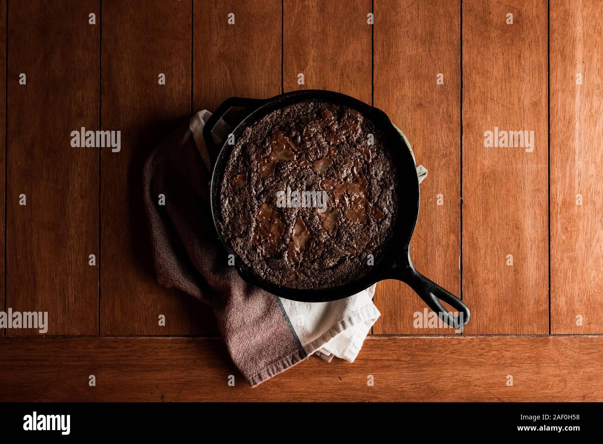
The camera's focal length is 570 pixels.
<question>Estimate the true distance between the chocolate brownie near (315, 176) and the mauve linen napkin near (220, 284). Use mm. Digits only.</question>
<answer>203</answer>
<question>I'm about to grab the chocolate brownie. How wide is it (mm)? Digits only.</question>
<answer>253</answer>
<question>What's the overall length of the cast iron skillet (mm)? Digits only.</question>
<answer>435</answer>
